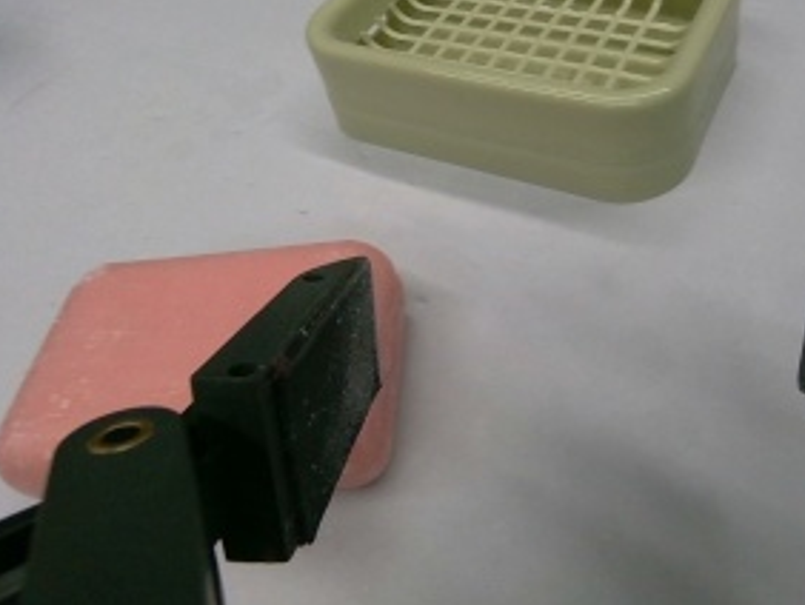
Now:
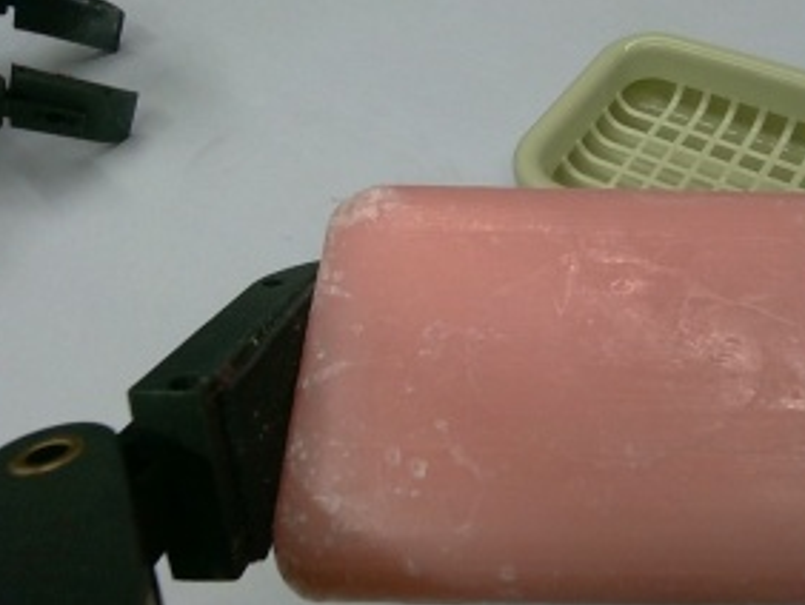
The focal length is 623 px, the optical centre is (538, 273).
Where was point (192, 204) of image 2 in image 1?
[10, 144]
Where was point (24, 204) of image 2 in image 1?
out of view
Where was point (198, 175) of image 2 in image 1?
[17, 119]
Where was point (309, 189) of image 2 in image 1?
[132, 114]
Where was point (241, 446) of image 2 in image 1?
on the gripper
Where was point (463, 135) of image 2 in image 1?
[286, 48]
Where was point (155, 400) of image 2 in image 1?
on the gripper
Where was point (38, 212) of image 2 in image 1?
out of view
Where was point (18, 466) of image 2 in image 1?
on the gripper
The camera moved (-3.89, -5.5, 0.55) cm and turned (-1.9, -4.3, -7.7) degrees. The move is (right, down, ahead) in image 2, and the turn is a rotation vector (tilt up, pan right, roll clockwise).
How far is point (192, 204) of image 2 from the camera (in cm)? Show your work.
Same point in image 1: (10, 144)
Lens distortion: small
Corrected for the turn = (10, 144) rotated by (1.9, 4.3, 7.7) degrees = (103, 67)
Disparity in y = 67 - 204 = -137 px
Pixels from centre = 67 - 273 = -206 px
Depth = (focal length × move down - pixels from centre × move ahead) / disparity = (623 × (-5.5) - (-206) × 0.55) / (-137) = (-3426.5 - (-113.3)) / (-137) = -3313.2 / (-137) = 24.2 cm
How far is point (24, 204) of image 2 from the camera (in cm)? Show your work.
Same point in image 1: out of view, so can't triangulate
Depth ≈ 24.8 cm
